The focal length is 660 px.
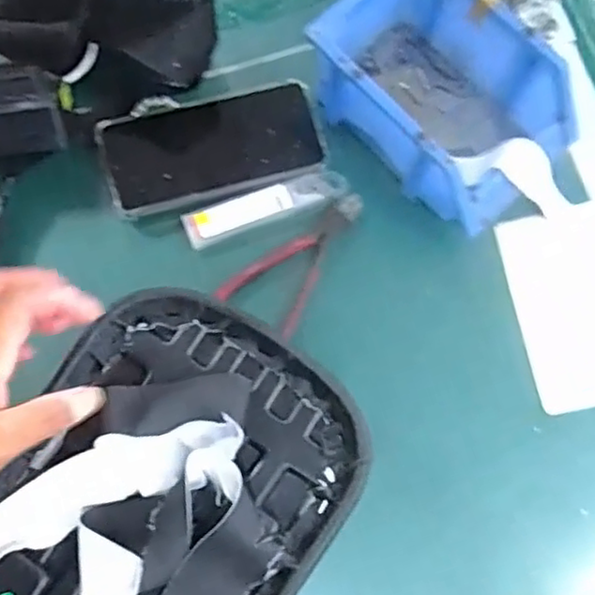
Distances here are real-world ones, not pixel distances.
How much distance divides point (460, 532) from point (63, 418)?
300 millimetres

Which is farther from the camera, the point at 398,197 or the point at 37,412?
the point at 398,197

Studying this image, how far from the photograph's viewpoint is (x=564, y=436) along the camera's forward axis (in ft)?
1.580

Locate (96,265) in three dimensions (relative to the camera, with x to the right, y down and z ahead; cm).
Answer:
(-15.8, -2.4, 51.4)

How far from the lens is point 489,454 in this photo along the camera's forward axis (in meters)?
0.483

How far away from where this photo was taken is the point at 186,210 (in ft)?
1.670

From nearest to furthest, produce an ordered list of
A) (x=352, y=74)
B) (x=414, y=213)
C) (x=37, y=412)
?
(x=37, y=412)
(x=352, y=74)
(x=414, y=213)

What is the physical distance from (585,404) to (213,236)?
11.98 inches

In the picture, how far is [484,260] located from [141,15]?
30.7cm

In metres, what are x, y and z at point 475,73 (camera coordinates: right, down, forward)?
(0.138, -0.172, 0.547)

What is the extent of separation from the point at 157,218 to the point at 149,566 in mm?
266

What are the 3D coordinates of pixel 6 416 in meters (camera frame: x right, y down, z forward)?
(-0.141, 0.057, 0.308)

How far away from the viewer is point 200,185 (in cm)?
51.2

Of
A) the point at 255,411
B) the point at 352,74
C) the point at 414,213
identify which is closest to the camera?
the point at 255,411

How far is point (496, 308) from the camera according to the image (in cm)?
52.3

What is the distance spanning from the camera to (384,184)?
1.802 feet

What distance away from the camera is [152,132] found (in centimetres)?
52.5

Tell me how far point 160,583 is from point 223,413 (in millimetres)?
100

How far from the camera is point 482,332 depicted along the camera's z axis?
1.713ft

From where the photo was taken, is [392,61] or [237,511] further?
[392,61]

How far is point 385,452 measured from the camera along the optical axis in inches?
19.92

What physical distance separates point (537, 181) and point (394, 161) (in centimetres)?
11.0
